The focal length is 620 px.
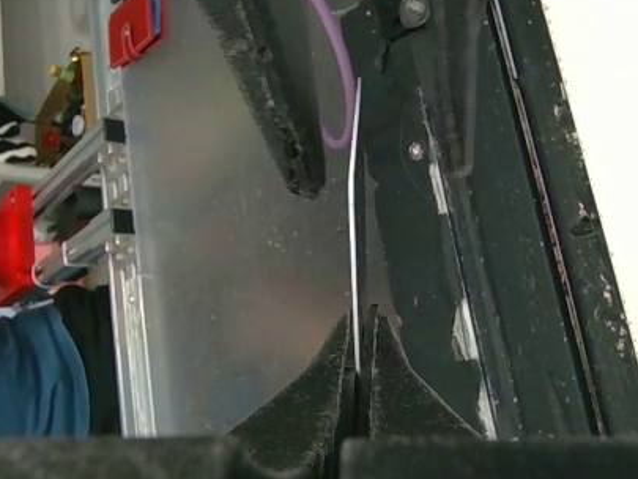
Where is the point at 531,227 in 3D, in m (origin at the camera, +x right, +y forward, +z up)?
(0.127, 0.357, 0.007)

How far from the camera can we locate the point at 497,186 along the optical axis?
37.7cm

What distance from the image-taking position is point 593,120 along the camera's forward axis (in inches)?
12.97

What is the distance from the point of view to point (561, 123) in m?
0.34

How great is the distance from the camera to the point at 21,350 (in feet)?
3.11

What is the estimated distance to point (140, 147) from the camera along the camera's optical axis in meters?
0.76

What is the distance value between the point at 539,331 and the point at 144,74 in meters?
0.58

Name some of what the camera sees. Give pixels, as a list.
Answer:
- thin credit card [352, 211]

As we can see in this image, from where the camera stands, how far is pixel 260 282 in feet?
1.84

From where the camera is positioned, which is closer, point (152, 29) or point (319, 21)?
point (319, 21)

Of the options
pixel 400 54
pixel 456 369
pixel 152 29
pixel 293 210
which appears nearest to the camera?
pixel 456 369

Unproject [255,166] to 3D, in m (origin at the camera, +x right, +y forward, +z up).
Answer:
(-0.056, 0.574, 0.067)

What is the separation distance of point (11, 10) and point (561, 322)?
237.4 centimetres

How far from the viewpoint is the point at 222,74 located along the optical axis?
62.6cm

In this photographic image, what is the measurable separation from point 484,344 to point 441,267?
5.9 cm

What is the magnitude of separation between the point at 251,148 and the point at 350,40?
150mm

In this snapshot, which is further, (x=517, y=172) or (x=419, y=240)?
(x=419, y=240)

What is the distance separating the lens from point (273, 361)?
0.54m
